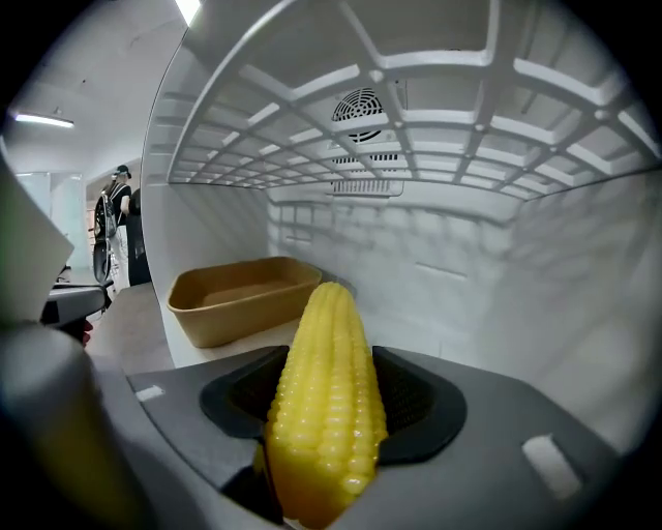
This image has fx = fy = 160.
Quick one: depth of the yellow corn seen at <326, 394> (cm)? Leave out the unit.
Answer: 6.2
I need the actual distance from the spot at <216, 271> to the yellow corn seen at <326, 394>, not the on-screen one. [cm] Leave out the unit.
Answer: 20.9
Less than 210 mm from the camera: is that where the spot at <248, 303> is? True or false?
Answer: true
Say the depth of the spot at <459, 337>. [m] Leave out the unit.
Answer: 0.142
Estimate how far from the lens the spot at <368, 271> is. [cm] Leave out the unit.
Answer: 19.6
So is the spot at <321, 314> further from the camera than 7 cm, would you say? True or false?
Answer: true
